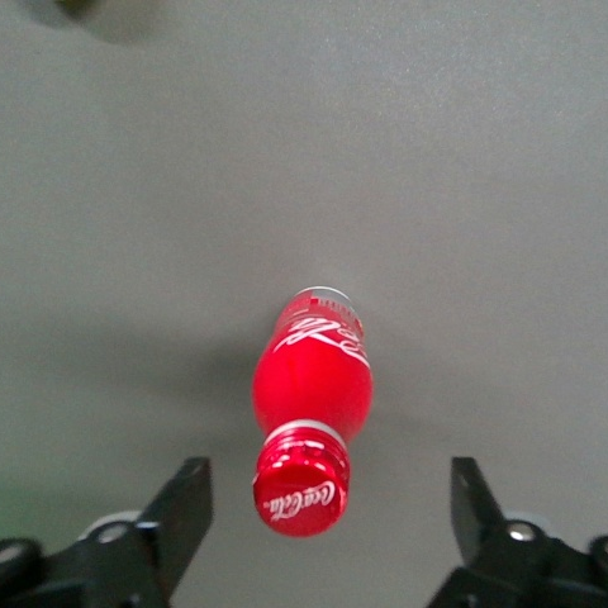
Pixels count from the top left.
How far forward until the jaws are level with the coke bottle at pixel (312, 394)?
1.0 centimeters.
how far is the coke bottle at pixel (312, 394) off the gripper centerline, left or right?
Left: 0.5 centimeters.
